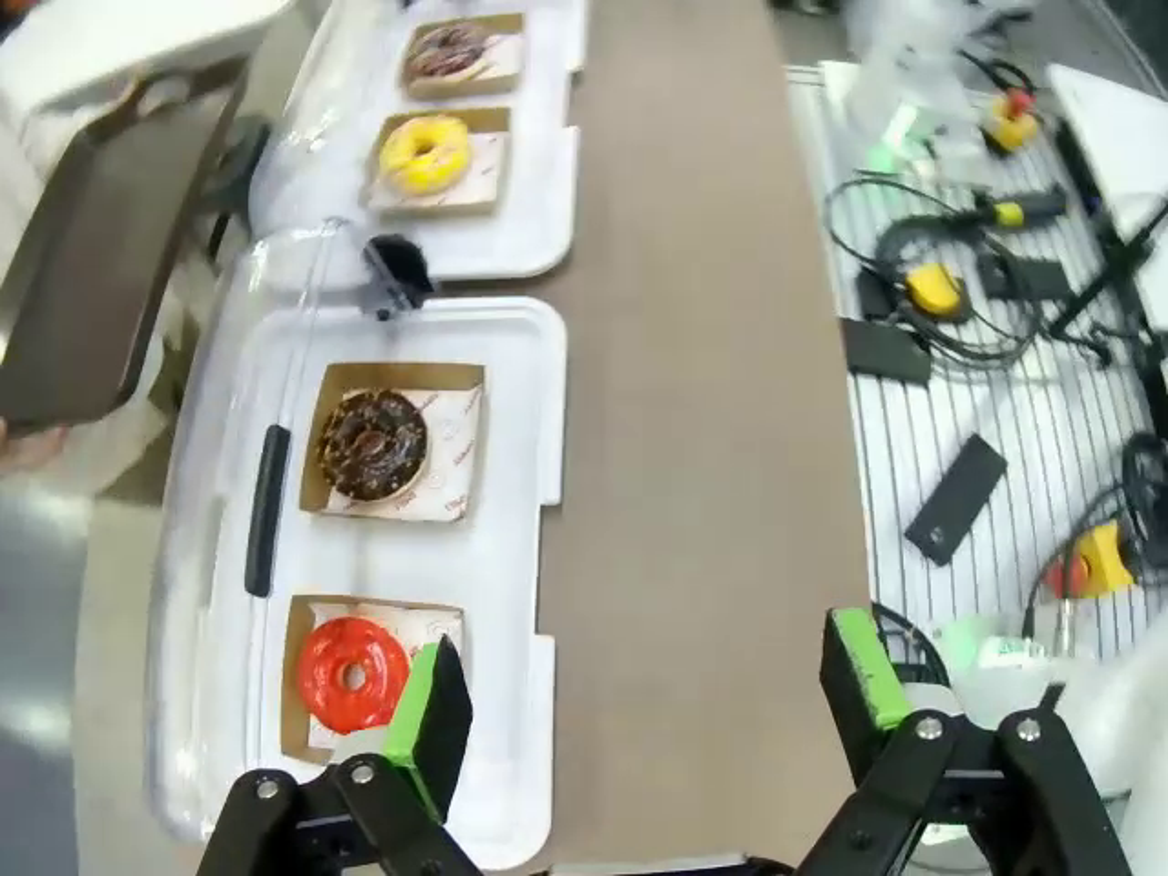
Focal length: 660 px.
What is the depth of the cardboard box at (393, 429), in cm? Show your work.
True size ≈ 12.8 cm
Edges: (385, 519), (400, 364)
Size in pixels = √((400 − 385)² + (519 − 364)²) = 156 px
Distance from the camera = focal length × true size ÷ size in pixels = 660 × 12.8 ÷ 156 = 54.2 cm
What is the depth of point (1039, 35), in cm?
189.6
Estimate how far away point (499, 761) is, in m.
0.449
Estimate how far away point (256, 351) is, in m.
0.361
